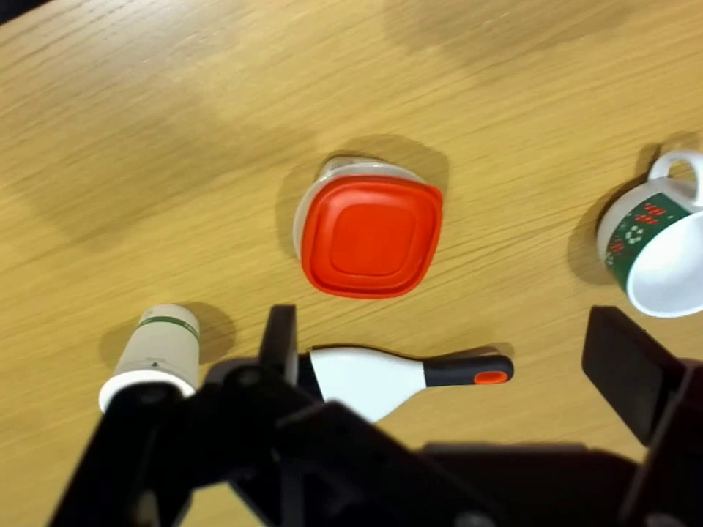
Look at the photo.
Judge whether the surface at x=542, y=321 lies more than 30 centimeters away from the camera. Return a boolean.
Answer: True
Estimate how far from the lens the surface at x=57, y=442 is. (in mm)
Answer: About 654 millimeters
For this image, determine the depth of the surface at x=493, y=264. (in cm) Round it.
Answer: About 59 centimeters
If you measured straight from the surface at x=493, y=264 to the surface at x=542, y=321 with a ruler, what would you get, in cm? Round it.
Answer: About 12 centimeters
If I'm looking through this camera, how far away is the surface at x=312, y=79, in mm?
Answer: About 445 millimeters
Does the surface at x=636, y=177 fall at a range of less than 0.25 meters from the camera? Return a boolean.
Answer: False
